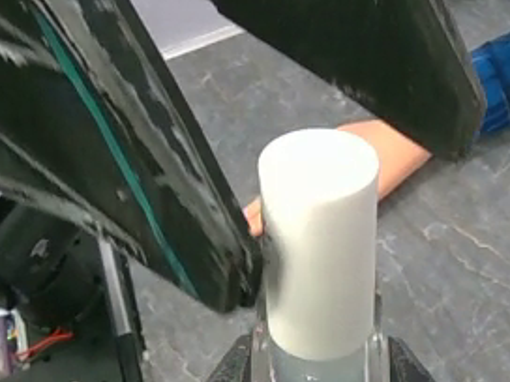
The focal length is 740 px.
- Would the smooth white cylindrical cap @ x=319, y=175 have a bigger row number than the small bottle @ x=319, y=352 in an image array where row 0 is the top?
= no
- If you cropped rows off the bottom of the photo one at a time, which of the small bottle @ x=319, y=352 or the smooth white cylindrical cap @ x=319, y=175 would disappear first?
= the small bottle
